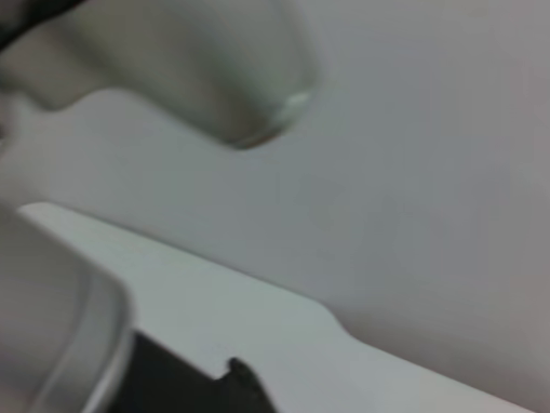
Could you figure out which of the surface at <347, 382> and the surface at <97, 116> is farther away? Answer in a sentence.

The farther one is the surface at <97, 116>.

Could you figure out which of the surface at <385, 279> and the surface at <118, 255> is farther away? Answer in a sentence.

The farther one is the surface at <118, 255>.

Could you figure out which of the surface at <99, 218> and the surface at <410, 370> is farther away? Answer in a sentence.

The farther one is the surface at <99, 218>.

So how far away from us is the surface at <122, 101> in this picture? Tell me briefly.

Estimated at 579 millimetres.

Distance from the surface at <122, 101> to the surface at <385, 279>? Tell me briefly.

Looks like 276 millimetres.

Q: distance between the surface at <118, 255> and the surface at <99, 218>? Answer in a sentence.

I get 77 millimetres.

